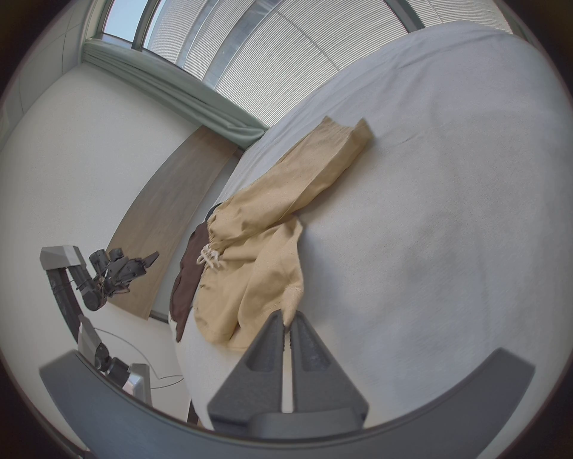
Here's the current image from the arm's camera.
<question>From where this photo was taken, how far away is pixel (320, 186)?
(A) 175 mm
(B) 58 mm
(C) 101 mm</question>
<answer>A</answer>
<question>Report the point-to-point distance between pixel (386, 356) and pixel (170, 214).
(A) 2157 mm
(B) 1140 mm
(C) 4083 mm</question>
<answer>B</answer>
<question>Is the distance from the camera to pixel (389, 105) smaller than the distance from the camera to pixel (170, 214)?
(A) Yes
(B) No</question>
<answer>A</answer>
